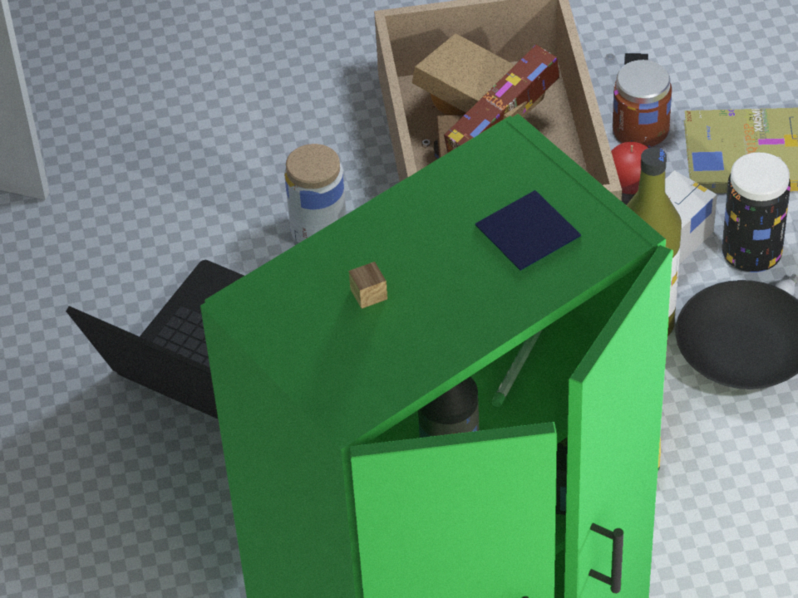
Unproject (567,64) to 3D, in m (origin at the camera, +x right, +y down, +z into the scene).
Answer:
(0.226, -0.316, 3.306)

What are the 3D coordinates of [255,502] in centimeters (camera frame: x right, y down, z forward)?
(-14.6, 20.8, 251.1)

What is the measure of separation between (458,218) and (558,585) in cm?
60.6

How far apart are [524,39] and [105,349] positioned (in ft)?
2.550

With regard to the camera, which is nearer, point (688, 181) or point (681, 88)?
point (688, 181)

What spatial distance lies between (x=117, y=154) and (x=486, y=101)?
1.681ft

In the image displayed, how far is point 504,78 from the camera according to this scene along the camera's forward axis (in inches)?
126.15

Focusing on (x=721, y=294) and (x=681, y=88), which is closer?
(x=721, y=294)

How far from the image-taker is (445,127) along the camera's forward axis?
127.04 inches

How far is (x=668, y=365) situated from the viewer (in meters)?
3.044

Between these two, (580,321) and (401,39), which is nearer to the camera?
(580,321)

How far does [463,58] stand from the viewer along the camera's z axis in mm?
3258

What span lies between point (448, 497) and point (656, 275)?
0.293 meters

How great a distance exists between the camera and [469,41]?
3.285m

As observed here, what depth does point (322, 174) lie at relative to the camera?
3.098 metres

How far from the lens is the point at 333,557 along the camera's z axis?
2396 mm

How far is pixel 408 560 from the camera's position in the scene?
7.700ft
